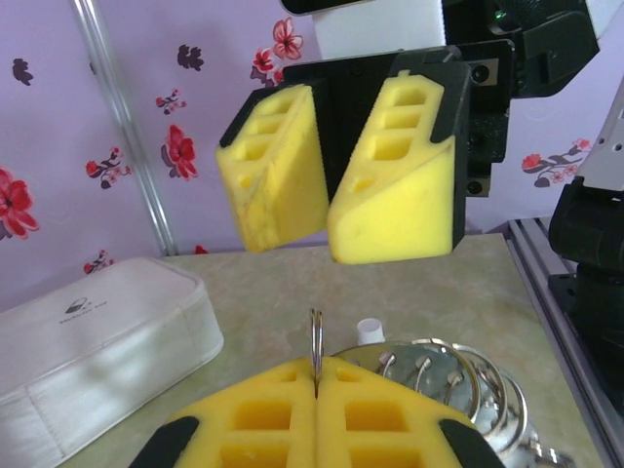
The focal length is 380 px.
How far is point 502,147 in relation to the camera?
5.71 inches

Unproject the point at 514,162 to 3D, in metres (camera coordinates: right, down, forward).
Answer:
(0.344, -0.121, 0.648)

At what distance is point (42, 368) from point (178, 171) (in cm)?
54.9

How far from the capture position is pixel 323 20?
0.508ft

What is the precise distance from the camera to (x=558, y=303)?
44.2 cm

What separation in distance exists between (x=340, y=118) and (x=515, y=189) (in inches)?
24.07

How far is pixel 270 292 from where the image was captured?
617 millimetres

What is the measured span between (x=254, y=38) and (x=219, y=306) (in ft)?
1.58

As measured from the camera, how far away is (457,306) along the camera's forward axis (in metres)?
0.48

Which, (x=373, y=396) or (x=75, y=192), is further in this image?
(x=75, y=192)

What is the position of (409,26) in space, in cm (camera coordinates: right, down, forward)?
(3.8, -8.0, 14.8)

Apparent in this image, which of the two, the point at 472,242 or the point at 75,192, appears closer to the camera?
the point at 472,242

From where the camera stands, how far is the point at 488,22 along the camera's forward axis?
8.32 inches

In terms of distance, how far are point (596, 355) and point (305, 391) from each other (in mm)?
395

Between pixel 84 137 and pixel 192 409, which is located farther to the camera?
pixel 84 137

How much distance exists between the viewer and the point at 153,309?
43.7 centimetres

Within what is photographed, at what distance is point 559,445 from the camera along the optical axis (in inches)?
11.43
